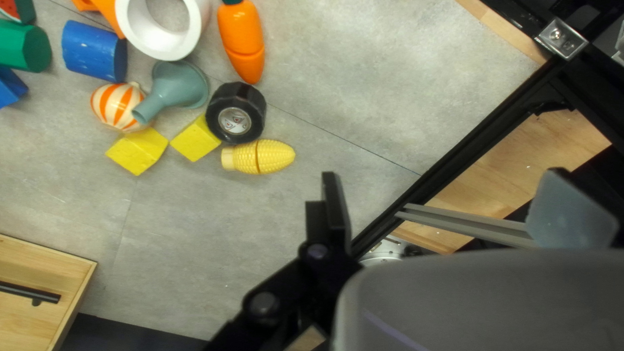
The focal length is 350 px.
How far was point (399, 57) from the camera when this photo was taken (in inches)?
12.52

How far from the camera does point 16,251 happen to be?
0.513 meters

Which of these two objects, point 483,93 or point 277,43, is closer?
point 277,43

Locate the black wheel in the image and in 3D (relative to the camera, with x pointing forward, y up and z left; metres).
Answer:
[237, 114], at (0.330, 0.060, 0.068)

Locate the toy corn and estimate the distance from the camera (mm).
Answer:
(260,157), 362 mm

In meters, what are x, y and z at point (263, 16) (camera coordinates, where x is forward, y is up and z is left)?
(0.296, 0.138, 0.040)

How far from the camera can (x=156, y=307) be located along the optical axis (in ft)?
2.186

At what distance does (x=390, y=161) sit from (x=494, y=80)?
0.132m

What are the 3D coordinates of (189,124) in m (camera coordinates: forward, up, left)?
(0.350, 0.054, 0.120)

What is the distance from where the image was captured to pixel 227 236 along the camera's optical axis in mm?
509

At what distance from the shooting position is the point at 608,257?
0.080 meters

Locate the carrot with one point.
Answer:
(243, 39)

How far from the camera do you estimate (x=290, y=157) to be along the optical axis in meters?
0.372

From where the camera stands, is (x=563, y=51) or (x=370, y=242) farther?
(x=370, y=242)

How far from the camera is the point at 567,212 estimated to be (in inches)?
5.16

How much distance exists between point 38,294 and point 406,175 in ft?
1.667

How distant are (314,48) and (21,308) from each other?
519 mm

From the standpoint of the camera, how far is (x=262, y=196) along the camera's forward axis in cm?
44.9

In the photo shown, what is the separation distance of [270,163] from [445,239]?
0.908ft

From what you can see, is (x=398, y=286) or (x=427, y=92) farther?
(x=427, y=92)
